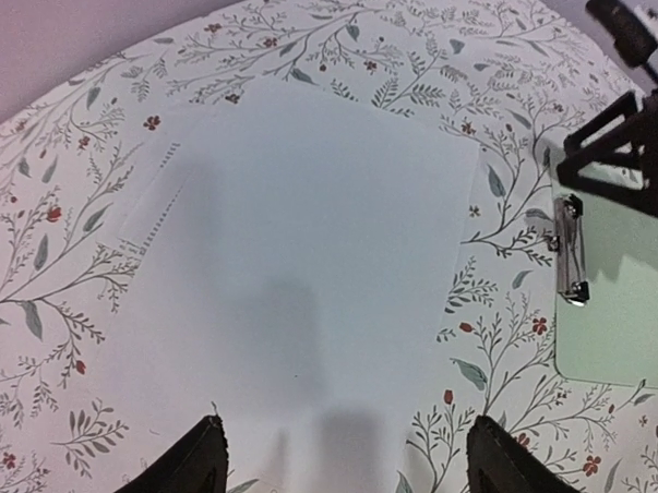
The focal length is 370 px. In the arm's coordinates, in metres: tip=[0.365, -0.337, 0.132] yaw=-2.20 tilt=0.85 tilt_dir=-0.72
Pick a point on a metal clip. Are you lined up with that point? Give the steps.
Metal clip: pixel (569, 242)
Spot straight below the gripper: (325, 418)
Gap right in the picture ≈ 0.203 m
Gap up in the picture ≈ 0.128 m
Picture right, in the arm's axes = (cos(yaw), sin(yaw)) = (cos(-2.20), sin(-2.20)) = (-0.589, -0.808)
Picture up, in the arm's axes = (-sin(yaw), cos(yaw)) = (0.808, -0.589)
Move = gap right × picture right + gap up × picture up = 0.203 × (-0.589, -0.808) + 0.128 × (0.808, -0.589) = (-0.016, -0.239) m
Goal = tip + move = (0.365, -0.337) + (-0.016, -0.239) = (0.349, -0.576) m
Distance to move = √((-0.016)² + (-0.239)²) = 0.240 m
Lined up (within 0.02 m)? 0.240 ≥ 0.02, so no
